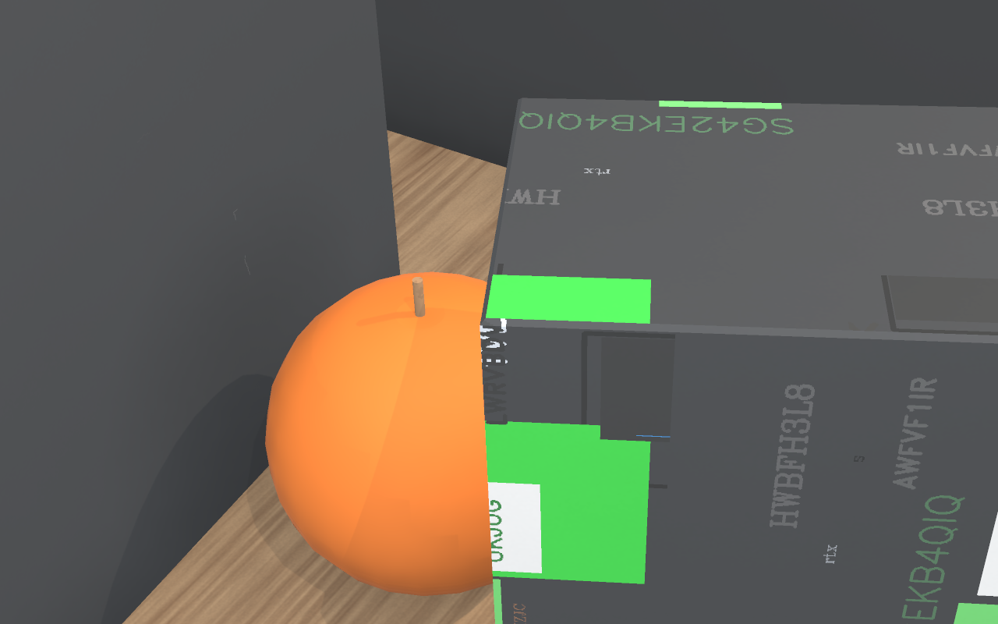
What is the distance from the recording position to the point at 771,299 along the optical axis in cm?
21.4

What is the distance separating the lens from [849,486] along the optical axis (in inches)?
8.87

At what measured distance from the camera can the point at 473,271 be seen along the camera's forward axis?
0.497 metres

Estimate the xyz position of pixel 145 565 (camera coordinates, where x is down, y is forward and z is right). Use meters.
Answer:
(0.066, 0.383, -0.092)

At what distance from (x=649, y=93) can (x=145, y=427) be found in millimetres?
226

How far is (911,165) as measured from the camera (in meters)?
0.241

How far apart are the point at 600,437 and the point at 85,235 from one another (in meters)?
0.152

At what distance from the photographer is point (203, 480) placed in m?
0.397

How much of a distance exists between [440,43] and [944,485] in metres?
0.362

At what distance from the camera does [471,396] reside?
340 millimetres

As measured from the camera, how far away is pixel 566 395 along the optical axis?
0.720 feet

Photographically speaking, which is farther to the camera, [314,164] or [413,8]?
[413,8]

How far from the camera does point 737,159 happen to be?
24.4 centimetres

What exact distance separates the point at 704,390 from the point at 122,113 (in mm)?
167

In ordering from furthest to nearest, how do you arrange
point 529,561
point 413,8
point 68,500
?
point 413,8
point 68,500
point 529,561

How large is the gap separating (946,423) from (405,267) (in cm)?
30.2

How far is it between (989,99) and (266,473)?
0.241 metres

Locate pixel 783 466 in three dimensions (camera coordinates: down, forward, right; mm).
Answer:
(23, 224, 43)

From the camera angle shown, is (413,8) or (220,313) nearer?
(220,313)

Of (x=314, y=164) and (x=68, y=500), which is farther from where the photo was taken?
(x=314, y=164)

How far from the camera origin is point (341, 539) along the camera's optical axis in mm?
350

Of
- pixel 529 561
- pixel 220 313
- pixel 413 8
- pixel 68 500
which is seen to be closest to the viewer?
pixel 529 561

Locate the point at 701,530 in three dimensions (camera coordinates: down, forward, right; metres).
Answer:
(0.035, 0.234, 0.032)
